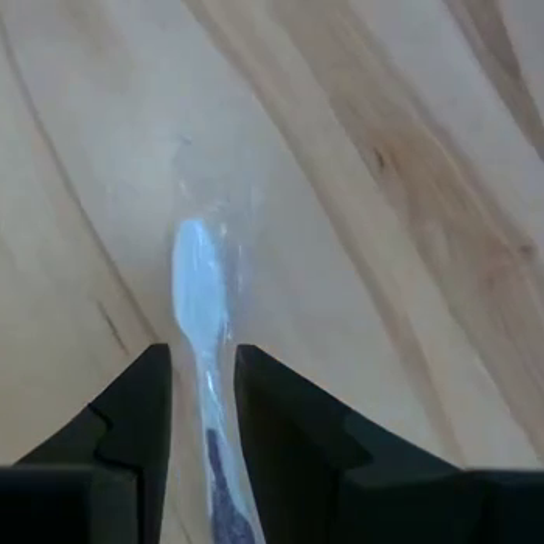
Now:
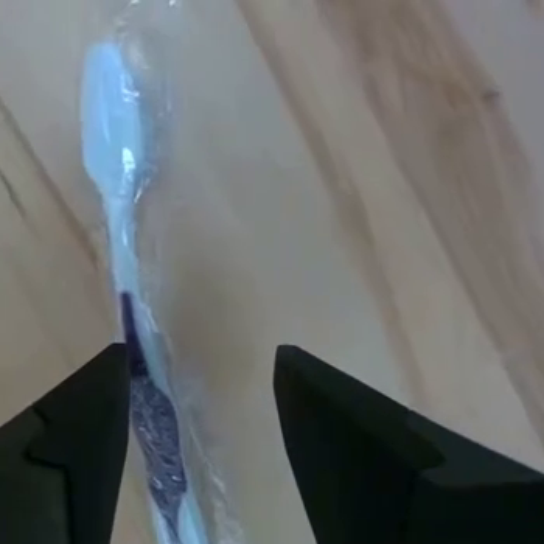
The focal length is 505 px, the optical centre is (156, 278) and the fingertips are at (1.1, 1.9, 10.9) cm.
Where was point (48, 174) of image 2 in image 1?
[149, 323]
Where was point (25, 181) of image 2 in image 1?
[130, 328]
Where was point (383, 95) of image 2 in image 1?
[432, 250]
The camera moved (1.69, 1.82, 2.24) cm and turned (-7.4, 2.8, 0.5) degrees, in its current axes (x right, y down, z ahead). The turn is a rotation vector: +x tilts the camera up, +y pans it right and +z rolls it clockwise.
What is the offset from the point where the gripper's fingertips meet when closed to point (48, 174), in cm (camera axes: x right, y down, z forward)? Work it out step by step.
Same point in image 1: (149, 323)
Lens distortion: small
With the camera's turn undone = (149, 323) rotated by (7.4, -2.8, -0.5) degrees = (124, 258)
Shift in y = 258 - 174 = 84 px
Pixels from centre = 258 - 278 = -20 px
Depth = (focal length × move down - pixels from centre × move ahead) / shift = (505 × 1.82 - (-20) × 2.24) / 84 = (919.1 - (-44.8)) / 84 = 963.9 / 84 = 11.5 cm
Right of the camera = (x - centre x) × depth / focal length = (48 - 156) × 11.5 / 505 = -2.5 cm
Down from the camera = (y - centre y) × depth / focal length = (174 - 278) × 11.5 / 505 = -2.4 cm
Offset = (right, down, depth) - fingertips = (-2.5, -2.4, 11.5) - (1.1, 1.9, 10.9) = (-3.6, -4.3, 0.6) cm
If I closed now, would that point be between the fingertips? no
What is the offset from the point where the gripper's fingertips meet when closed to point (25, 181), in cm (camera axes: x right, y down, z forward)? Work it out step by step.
Same point in image 1: (130, 328)
Lens distortion: small
With the camera's turn undone = (130, 328) rotated by (7.4, -2.8, -0.5) degrees = (105, 263)
Shift in y = 263 - 181 = 82 px
Pixels from centre = 263 - 278 = -15 px
Depth = (focal length × move down - pixels from centre × move ahead) / shift = (505 × 1.82 - (-15) × 2.24) / 82 = (919.1 - (-33.6)) / 82 = 952.7 / 82 = 11.6 cm
Right of the camera = (x - centre x) × depth / focal length = (25 - 156) × 11.6 / 505 = -3.0 cm
Down from the camera = (y - centre y) × depth / focal length = (181 - 278) × 11.6 / 505 = -2.2 cm
Offset = (right, down, depth) - fingertips = (-3.0, -2.2, 11.6) - (1.1, 1.9, 10.9) = (-4.1, -4.1, 0.7) cm
If I closed now, would that point be between the fingertips? no
